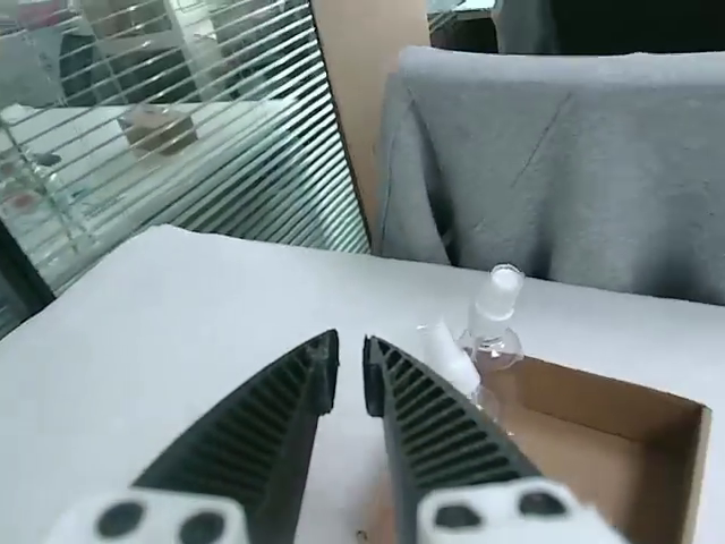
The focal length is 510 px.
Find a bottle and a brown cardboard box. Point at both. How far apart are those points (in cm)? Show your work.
Bottle: pixel (446, 359), depth: about 26.5 cm
Brown cardboard box: pixel (625, 444), depth: about 34.2 cm
Offset across the image: about 14.8 cm
Depth offset = 34.2 - 26.5 = 7.7 cm
Straight-line distance = sqrt(offset across the image^2 + depth offset^2) = sqrt(14.8^2 + 7.7^2) = 16.7 cm
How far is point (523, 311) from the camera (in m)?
0.460
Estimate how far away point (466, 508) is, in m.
0.076
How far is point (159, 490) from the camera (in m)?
0.078
